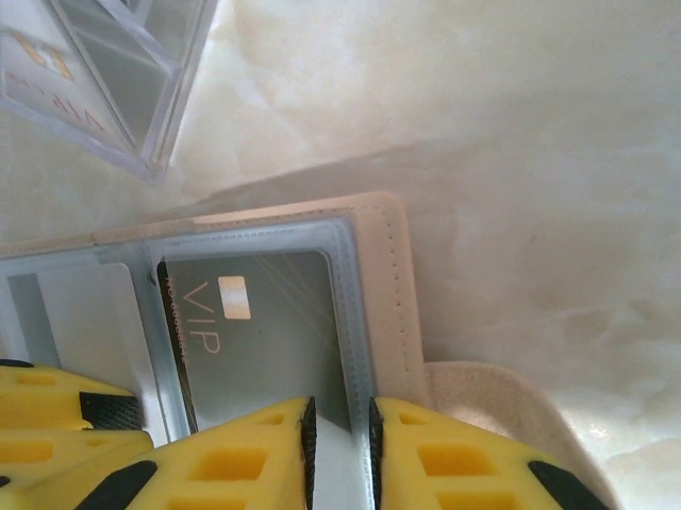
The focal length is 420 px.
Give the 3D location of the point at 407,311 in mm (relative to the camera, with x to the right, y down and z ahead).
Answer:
(15, 12, 97)

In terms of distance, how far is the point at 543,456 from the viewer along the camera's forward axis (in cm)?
6.5

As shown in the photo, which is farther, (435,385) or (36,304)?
(36,304)

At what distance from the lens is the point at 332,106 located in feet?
0.337

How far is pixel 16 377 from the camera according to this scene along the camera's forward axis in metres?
0.118

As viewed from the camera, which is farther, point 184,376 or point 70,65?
point 184,376

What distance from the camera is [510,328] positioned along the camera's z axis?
100mm

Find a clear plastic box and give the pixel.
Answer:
[96,85]

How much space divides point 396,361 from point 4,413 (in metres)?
0.102

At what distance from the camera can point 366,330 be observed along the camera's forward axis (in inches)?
3.81

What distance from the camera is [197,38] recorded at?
0.109 m

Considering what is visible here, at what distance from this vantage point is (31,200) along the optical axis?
14.0 centimetres

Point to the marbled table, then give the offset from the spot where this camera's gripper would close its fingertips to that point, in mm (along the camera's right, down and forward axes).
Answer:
[511, 128], offset (37, -64, -2)

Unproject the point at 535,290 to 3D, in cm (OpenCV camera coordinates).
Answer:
(4.5, 0.7, 9.6)

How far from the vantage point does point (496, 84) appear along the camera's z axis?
91 mm

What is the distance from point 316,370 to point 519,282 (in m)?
0.052

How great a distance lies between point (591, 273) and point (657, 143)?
0.029 m
